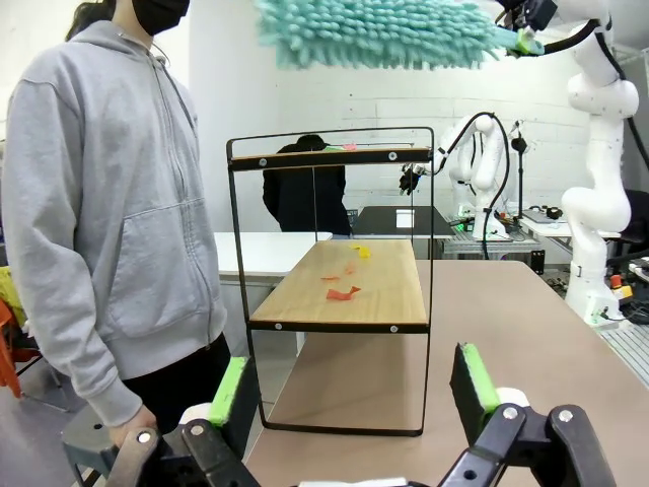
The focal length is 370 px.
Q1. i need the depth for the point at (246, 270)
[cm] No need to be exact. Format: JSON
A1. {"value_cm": 116}

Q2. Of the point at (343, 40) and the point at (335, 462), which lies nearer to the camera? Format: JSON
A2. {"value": "point at (343, 40)"}

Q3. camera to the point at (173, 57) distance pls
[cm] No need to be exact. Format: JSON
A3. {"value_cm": 162}

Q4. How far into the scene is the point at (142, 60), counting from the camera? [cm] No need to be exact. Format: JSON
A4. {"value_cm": 51}

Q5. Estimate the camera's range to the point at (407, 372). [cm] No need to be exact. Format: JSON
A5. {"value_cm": 56}

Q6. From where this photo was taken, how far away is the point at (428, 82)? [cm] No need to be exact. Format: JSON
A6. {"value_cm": 330}

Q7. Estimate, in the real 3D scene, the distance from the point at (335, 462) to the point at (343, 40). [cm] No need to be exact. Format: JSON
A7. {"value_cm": 45}

